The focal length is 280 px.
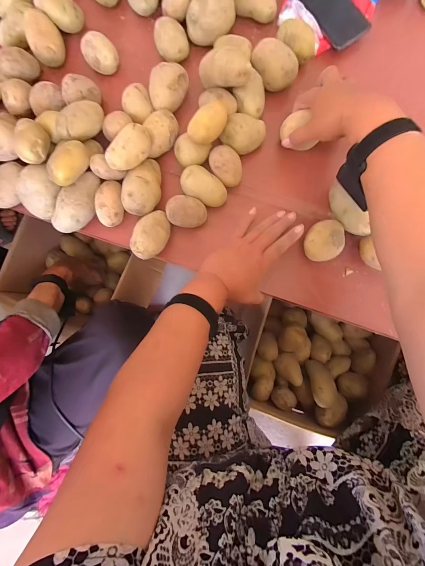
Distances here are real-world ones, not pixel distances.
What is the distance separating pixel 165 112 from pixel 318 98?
0.227 meters

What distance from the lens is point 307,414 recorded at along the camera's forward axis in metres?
0.653

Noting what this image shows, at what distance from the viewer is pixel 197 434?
1.357ft

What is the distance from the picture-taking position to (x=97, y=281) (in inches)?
28.83

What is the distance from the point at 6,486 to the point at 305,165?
0.744m

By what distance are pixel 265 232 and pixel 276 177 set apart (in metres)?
0.134

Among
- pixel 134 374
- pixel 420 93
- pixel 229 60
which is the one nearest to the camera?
pixel 134 374

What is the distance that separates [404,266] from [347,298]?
7.44 inches

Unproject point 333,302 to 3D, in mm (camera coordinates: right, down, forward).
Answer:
(199, 32, 452)

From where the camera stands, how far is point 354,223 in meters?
0.404

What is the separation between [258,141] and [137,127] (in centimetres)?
18.4

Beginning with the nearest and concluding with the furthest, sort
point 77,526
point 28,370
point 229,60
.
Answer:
point 77,526, point 229,60, point 28,370

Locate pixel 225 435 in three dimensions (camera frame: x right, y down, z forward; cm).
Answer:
(2.1, 23.8, 42.9)

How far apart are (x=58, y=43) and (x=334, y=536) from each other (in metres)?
0.738

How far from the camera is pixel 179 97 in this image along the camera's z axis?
0.448 meters

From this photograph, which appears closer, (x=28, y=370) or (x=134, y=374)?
(x=134, y=374)

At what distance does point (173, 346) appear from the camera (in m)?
0.309

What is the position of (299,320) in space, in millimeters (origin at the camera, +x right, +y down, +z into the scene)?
(205, 90, 653)

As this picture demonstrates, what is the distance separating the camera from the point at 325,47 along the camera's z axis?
0.458m

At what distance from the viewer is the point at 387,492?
9.39 inches

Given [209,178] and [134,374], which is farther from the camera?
[209,178]

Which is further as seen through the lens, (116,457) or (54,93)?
(54,93)

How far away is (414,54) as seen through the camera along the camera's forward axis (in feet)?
1.604
